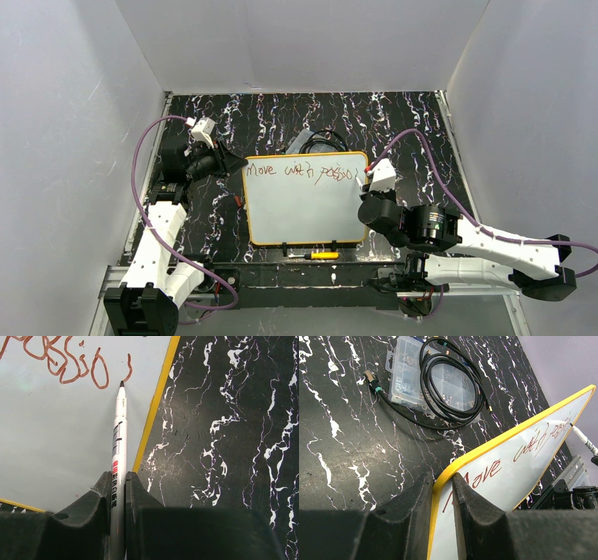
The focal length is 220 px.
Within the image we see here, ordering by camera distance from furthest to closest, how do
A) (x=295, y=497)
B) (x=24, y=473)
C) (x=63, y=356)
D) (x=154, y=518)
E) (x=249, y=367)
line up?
(x=249, y=367), (x=295, y=497), (x=24, y=473), (x=63, y=356), (x=154, y=518)

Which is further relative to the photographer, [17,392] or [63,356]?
[17,392]

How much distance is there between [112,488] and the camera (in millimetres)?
118

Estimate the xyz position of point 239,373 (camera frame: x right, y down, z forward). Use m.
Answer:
(0.170, -0.142, 0.423)

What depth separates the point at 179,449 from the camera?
373 mm

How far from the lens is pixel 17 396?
18.3 centimetres

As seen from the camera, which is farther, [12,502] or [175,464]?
[175,464]

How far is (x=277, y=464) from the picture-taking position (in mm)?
400

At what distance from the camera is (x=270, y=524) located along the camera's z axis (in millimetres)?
377

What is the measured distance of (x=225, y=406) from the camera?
404mm

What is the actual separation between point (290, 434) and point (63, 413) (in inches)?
16.01

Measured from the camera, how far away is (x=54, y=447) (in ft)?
0.698

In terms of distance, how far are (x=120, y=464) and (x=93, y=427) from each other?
0.237ft

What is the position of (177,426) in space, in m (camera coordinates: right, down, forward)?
(0.048, -0.037, 0.380)

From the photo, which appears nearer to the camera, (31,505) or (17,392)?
(17,392)

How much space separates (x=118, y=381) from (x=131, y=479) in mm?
84

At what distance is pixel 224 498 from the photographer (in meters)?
0.371

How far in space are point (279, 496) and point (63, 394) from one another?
15.28 inches

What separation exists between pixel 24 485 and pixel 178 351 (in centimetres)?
34.7

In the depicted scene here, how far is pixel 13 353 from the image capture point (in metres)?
0.161

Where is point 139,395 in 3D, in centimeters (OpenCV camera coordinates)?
(-0.8, -4.2, 17.2)

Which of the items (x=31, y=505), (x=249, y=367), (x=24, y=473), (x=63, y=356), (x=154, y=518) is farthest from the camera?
(x=249, y=367)

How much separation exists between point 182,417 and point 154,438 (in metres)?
0.063
